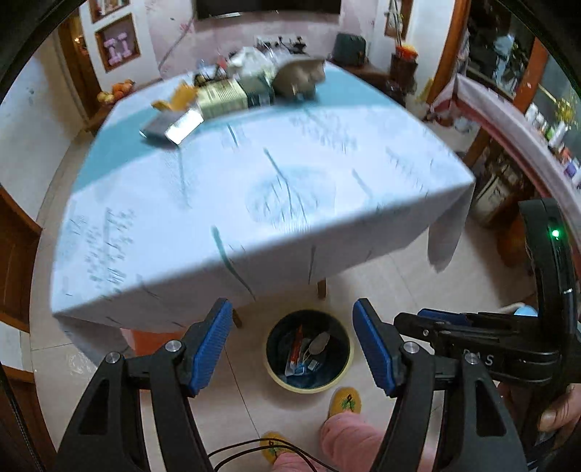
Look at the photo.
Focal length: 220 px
Which one is less deep in the scene, pixel (356, 274) or pixel (195, 341)? pixel (195, 341)
i need the depth for pixel (255, 272) around 0.230 m
Is pixel (331, 74) less than 0.3 m away from where the picture was taken? Answer yes or no. no
